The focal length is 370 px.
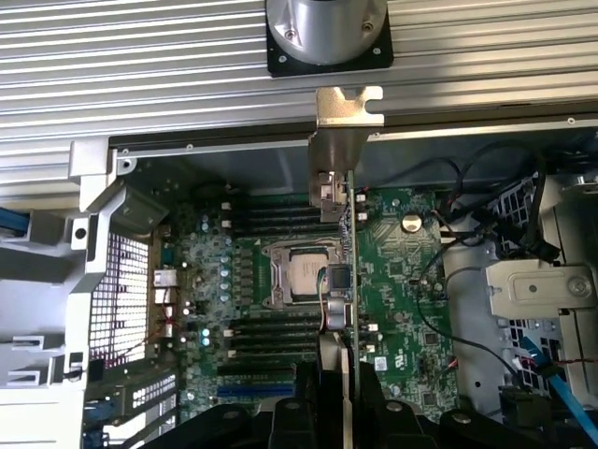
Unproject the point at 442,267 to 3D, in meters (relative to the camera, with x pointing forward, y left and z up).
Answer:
(0.389, -0.153, -0.041)

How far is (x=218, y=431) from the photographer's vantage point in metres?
0.089

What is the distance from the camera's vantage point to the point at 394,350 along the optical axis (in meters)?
0.377

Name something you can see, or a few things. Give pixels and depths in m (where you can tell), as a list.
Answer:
- CPU socket (304, 273): 0.392 m
- gpu (346, 271)

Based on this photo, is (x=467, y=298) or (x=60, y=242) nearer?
(x=467, y=298)

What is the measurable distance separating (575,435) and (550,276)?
12.7 cm

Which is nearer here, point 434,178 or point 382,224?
point 434,178

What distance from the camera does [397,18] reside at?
476 millimetres

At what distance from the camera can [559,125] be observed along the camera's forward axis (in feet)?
0.851

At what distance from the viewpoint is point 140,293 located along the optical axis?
35.7 cm

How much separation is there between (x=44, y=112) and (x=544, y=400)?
2.121ft

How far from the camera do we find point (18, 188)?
0.467 meters

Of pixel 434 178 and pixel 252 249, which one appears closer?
pixel 434 178

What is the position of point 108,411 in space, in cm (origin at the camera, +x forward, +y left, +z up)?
(27.0, 14.0, -13.5)

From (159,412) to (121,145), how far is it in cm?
24.3

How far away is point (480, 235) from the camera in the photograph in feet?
1.335

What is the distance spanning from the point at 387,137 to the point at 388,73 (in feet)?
0.785

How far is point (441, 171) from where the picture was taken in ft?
1.160
